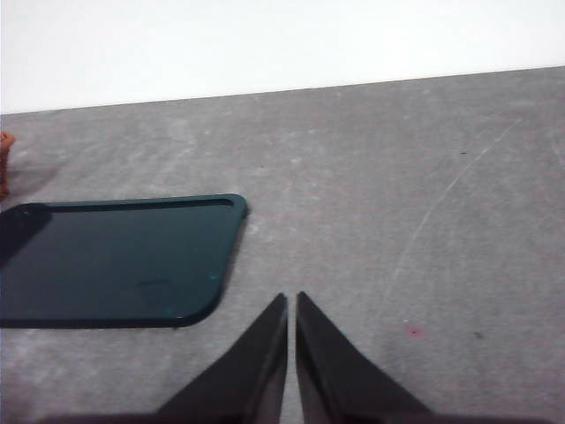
What depth would a depth sensor at the camera report for the spot at pixel (403, 134)? -> 49.1 centimetres
The spot at pixel (291, 169) and the spot at pixel (541, 179): which is further from the camera? -> the spot at pixel (291, 169)
Compared to the spot at pixel (454, 369), how much farther from the lens is the spot at pixel (234, 78)? -> 46.5 centimetres
What's the length of the vector from the spot at pixel (403, 134) to the spot at pixel (541, 179)? -> 16.4 centimetres
What is the distance between the spot at pixel (291, 169) and the spot at pixel (234, 78), measured point to point? -> 31.7 centimetres
